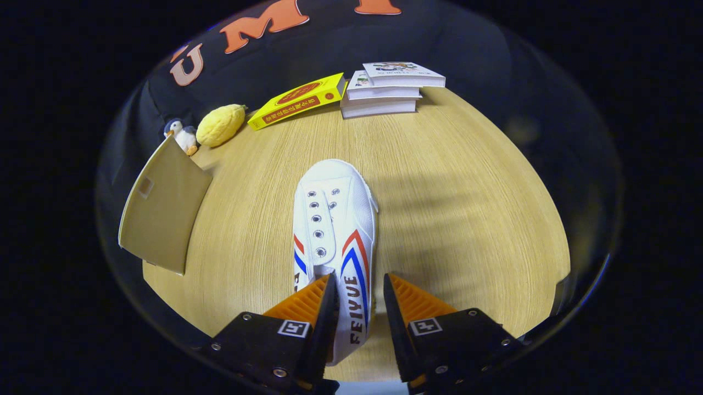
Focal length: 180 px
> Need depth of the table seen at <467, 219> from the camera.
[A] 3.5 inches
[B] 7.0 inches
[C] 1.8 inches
[B]
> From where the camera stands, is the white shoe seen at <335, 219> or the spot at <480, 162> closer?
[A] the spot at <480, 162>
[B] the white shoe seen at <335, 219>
[B]
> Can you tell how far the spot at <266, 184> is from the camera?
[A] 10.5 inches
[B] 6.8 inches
[A]
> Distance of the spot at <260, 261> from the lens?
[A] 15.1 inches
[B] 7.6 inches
[B]
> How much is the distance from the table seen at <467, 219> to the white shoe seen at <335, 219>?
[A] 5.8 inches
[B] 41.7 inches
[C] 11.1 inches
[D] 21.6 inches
[A]
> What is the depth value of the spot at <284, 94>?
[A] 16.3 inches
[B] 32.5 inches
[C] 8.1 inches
[A]
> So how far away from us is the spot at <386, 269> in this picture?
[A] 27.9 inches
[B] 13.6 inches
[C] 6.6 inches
[C]
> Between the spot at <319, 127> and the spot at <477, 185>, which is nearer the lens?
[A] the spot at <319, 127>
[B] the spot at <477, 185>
[B]
